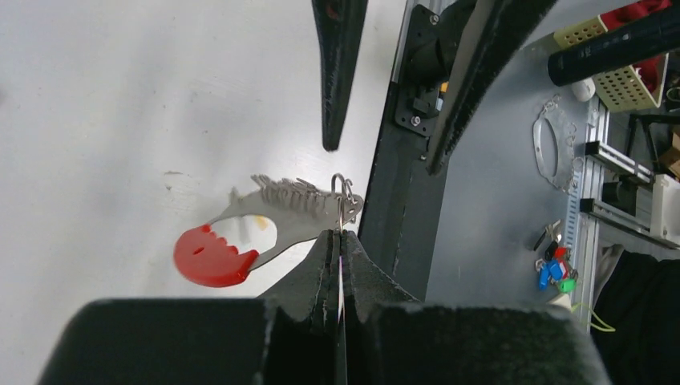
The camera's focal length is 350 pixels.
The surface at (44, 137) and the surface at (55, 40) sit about 9 centimeters from each other.
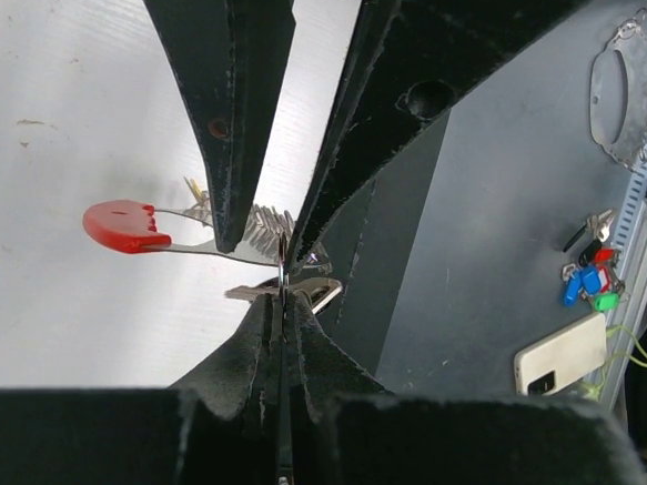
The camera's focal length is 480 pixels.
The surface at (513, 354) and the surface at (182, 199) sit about 45 centimeters from each other.
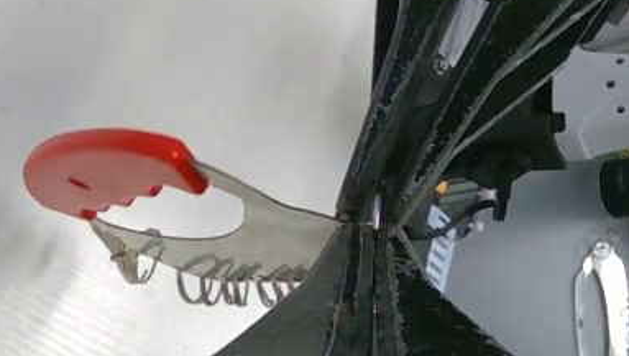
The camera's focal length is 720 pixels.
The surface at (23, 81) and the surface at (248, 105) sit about 14 centimeters from each other.
